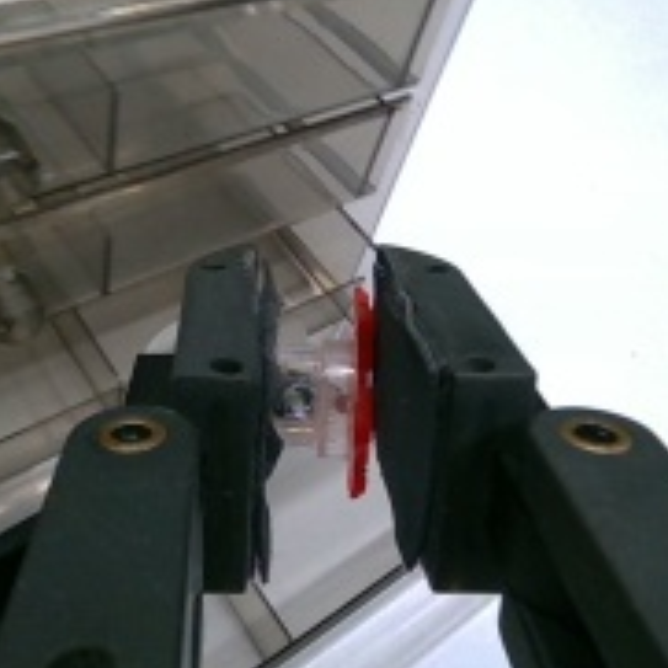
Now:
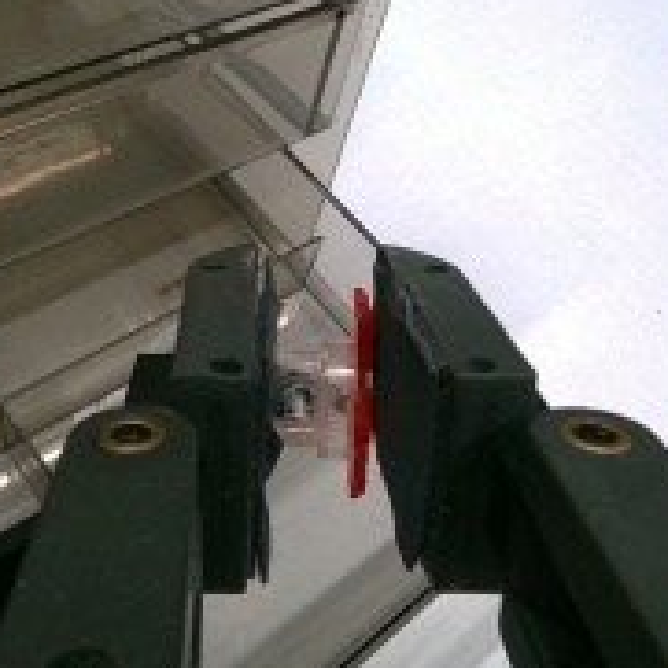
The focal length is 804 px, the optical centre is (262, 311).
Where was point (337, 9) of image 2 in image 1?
[389, 107]
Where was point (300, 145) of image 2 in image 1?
[352, 205]
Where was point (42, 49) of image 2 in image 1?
[188, 133]
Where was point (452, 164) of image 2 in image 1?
[466, 225]
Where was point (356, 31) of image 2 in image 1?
[401, 123]
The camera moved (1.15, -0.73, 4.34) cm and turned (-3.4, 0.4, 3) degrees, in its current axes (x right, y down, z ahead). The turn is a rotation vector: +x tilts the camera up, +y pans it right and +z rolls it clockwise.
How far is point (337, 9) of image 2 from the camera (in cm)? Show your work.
Same point in image 1: (389, 107)
Lens distortion: small
Without the rotation = (389, 107) rotated by (3.4, -0.4, -3) degrees = (373, 49)
Disparity in y = 49 - 9 = 40 px
Pixels from centre = 49 - 311 = -262 px
Depth = (focal length × move down - pixels from centre × move ahead) / disparity = (804 × (-0.73) - (-262) × 4.34) / 40 = (-586.92 - (-1137.08)) / 40 = 550.16 / 40 = 13.8 cm
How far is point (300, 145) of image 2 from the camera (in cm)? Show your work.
Same point in image 1: (352, 205)
Lens distortion: small
Without the rotation = (352, 205) rotated by (3.4, -0.4, -3) degrees = (340, 152)
Disparity in x = 340 - 300 = 40 px
Pixels from centre = 340 - 262 = 78 px
Depth = (focal length × move right - pixels from centre × move ahead) / disparity = (804 × 1.15 - 78 × 4.34) / 40 = (924.6 - 338.52) / 40 = 586.08 / 40 = 14.7 cm
